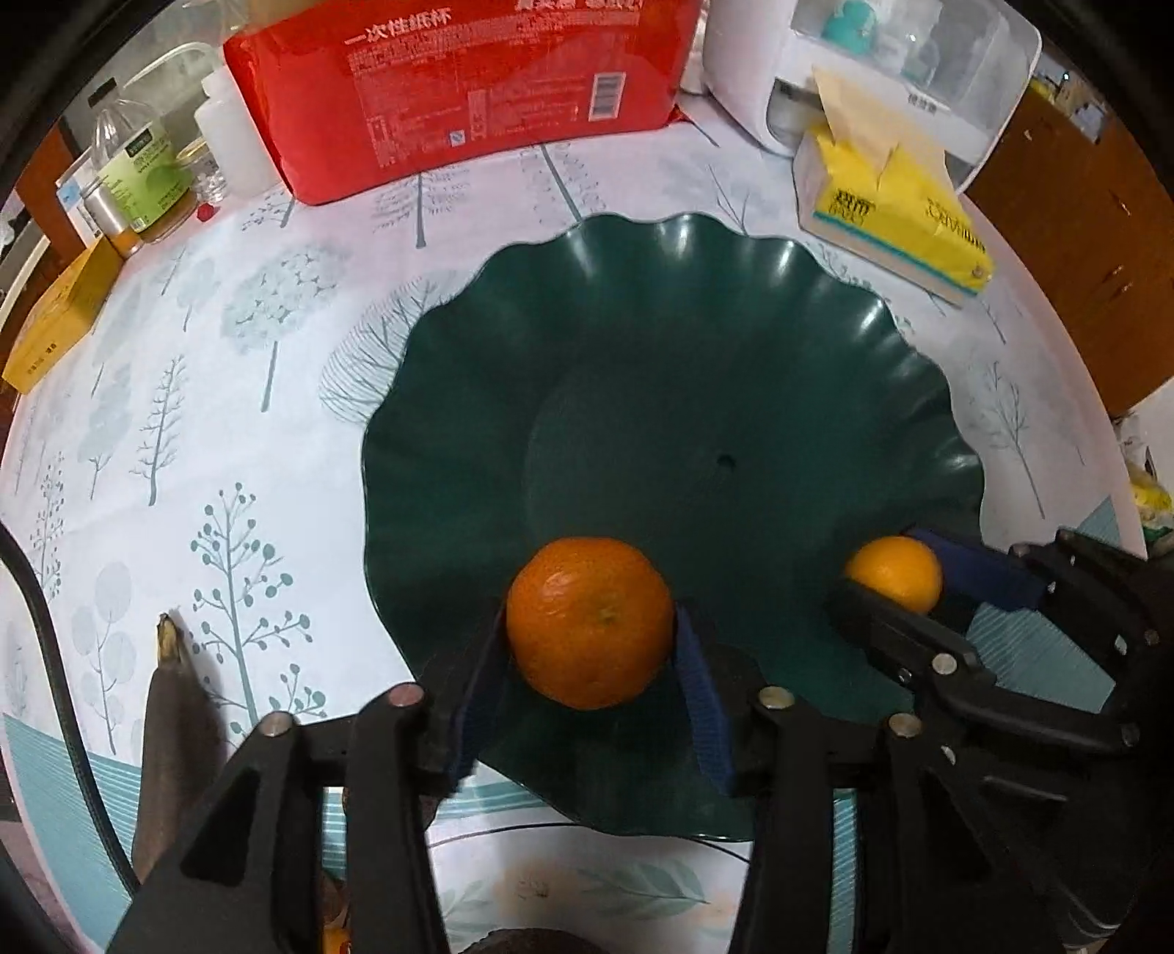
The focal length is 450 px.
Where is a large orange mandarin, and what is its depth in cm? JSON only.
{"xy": [588, 607], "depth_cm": 10.0}
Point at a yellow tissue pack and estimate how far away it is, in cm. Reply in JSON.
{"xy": [874, 190], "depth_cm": 17.0}
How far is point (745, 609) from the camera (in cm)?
14.0
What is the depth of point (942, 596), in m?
0.12
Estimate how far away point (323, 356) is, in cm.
17.2
